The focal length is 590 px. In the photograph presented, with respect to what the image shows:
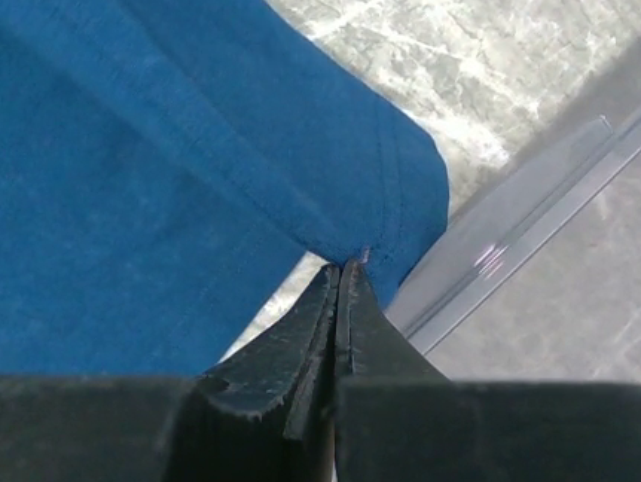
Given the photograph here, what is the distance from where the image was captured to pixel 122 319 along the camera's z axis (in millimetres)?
251

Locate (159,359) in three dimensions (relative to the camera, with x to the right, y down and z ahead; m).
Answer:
(-0.069, 0.050, 0.260)

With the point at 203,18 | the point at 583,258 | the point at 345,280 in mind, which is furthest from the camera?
the point at 583,258

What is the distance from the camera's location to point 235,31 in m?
0.21

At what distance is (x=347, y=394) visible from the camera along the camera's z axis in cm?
3.4

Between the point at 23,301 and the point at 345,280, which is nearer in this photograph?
the point at 345,280

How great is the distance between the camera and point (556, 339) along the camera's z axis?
0.29 metres

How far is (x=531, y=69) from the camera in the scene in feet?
0.80

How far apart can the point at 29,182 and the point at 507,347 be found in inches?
8.92

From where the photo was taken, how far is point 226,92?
0.664 ft

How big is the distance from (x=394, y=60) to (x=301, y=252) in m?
0.09

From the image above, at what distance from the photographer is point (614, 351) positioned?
0.30 m

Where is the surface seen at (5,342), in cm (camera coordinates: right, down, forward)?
(-12.6, 4.1, 24.5)

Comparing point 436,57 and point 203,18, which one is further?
point 436,57

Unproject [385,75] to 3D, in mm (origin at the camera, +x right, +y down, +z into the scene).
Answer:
(27, -68, 235)

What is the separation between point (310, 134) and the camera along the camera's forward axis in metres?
0.20

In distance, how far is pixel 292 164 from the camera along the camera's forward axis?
20.2 centimetres

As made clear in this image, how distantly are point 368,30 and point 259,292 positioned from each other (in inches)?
4.65

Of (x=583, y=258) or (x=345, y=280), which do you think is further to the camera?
(x=583, y=258)

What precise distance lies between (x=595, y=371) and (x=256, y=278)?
0.19 metres

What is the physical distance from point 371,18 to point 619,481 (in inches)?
8.71

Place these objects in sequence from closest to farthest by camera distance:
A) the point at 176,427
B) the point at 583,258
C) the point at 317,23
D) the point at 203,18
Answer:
the point at 176,427 < the point at 203,18 < the point at 317,23 < the point at 583,258

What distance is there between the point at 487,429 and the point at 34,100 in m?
0.22
